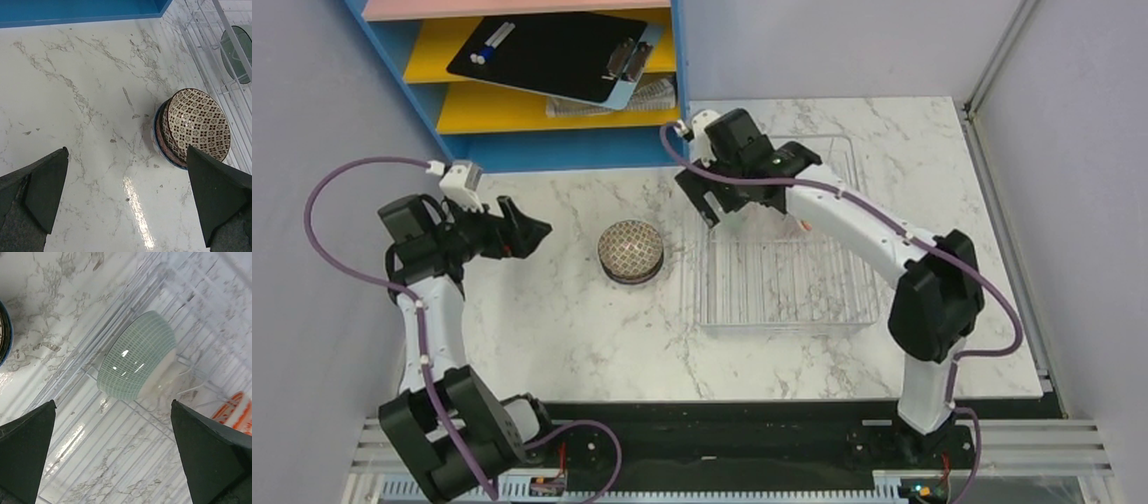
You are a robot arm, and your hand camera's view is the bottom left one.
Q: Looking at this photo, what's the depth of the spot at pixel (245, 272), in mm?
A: Somewhere near 337 millimetres.
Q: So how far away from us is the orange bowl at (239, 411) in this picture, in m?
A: That's 0.226 metres.
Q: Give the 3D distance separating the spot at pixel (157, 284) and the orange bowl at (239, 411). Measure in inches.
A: ~8.4 inches
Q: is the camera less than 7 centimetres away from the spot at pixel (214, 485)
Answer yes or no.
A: No
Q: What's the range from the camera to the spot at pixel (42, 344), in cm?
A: Roughly 29.4 centimetres from the viewpoint.
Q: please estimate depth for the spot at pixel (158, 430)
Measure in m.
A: I'd say 0.342 metres.
